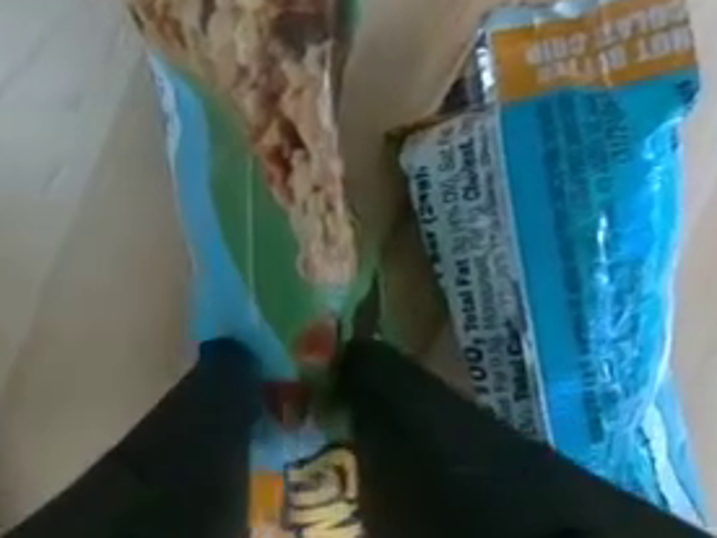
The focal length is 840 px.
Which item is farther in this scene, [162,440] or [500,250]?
[500,250]

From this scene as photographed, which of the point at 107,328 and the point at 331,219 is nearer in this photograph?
the point at 331,219

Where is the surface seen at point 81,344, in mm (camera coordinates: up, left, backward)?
(-11, 41, -121)

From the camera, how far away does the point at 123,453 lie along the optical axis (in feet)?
0.237

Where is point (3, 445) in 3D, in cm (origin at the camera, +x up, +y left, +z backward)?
(-2.6, 5.3, -12.1)

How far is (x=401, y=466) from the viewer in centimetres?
8.6

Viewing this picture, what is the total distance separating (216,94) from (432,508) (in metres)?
0.049

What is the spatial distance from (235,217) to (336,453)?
0.105ft

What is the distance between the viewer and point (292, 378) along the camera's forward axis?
10.1 cm

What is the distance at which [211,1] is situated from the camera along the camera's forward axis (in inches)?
3.51

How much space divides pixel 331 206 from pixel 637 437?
5.0cm

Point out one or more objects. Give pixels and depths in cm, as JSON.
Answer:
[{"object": "orange-and-green bar", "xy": [240, 89], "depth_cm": 9.1}]

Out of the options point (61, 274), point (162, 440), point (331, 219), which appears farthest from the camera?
point (61, 274)

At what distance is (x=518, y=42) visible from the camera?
0.110 meters

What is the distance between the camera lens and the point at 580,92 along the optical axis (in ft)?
0.353

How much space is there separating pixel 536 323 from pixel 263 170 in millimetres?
39

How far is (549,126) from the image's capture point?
10.7cm

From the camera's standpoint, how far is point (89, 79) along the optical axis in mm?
115
